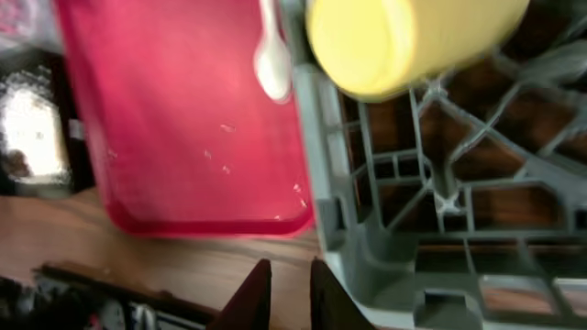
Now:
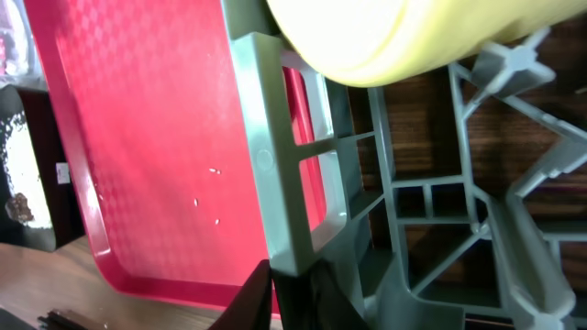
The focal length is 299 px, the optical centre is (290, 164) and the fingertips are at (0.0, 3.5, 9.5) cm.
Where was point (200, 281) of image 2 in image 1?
[206, 220]
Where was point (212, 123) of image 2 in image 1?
[226, 90]
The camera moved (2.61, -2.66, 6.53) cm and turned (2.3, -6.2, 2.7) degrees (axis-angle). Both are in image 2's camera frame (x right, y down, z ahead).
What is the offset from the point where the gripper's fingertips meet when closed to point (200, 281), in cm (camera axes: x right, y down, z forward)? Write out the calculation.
Match in image 1: (206, 220)
Lens distortion: small
Corrected for the turn = (206, 220) rotated by (-2.3, 6.2, -2.7) degrees = (242, 234)
Disparity in y = 234 - 281 = -47 px
Pixels from centre = 234 - 164 = 70 px
Depth = (focal length * move down - pixels from centre * move ahead) / disparity = (299 * (-2.66) - 70 * 6.53) / (-47) = (-795.34 - 457.1) / (-47) = -1252.44 / (-47) = 26.6 cm
Right of the camera = (x - centre x) * depth / focal length = (200 - 290) * 26.6 / 299 = -8.0 cm
Down from the camera = (y - centre y) * depth / focal length = (281 - 164) * 26.6 / 299 = 10.4 cm
Offset = (right, down, depth) - fingertips = (-8.0, 10.4, 26.6) - (0.0, 3.5, 9.5) = (-8.0, 6.9, 17.1) cm
Is that point where the fingertips would close? no
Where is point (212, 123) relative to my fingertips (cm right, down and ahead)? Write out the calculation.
Match in image 1: (226, 90)
Lens distortion: small
Corrected for the turn = (226, 90) rotated by (-2.3, 6.2, -2.7) degrees = (257, 106)
Disparity in x = 257 - 212 = 45 px
Pixels from centre = 257 - 290 = -33 px
Depth = (focal length * move right - pixels from centre * move ahead) / disparity = (299 * 2.61 - (-33) * 6.53) / 45 = (780.39 - (-215.49)) / 45 = 995.88 / 45 = 22.1 cm
Right of the camera = (x - centre x) * depth / focal length = (212 - 290) * 22.1 / 299 = -5.8 cm
Down from the camera = (y - centre y) * depth / focal length = (123 - 164) * 22.1 / 299 = -3.0 cm
Offset = (right, down, depth) - fingertips = (-5.8, -3.0, 22.1) - (0.0, 3.5, 9.5) = (-5.8, -6.5, 12.6) cm
Is that point where the fingertips would close? no
